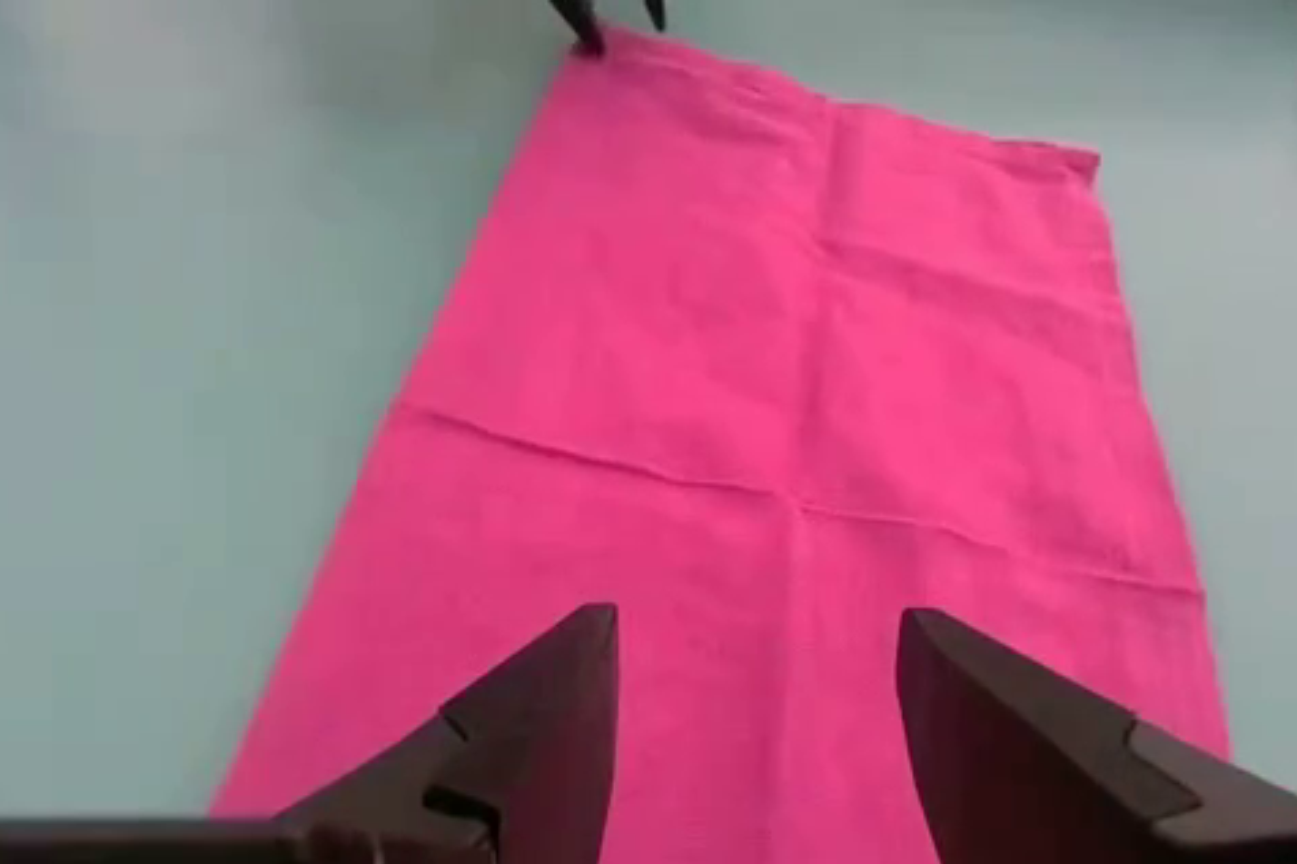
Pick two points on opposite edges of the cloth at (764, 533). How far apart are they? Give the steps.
Real size ≈ 24.1 cm
Opposite edges: (410, 378), (1221, 734)
Apparent size = √((1221 - 410)² + (734 - 378)²) = 886 px
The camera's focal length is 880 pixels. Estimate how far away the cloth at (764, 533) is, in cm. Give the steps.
Distance = focal length · real size / apparent size = 880 · 24.1 / 886 = 23.9 cm
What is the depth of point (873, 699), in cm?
21.7
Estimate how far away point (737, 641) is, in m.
0.219
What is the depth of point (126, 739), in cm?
18.9
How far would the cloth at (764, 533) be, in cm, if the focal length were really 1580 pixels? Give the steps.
Distance = focal length · real size / apparent size = 1580 · 24.1 / 886 = 43.0 cm
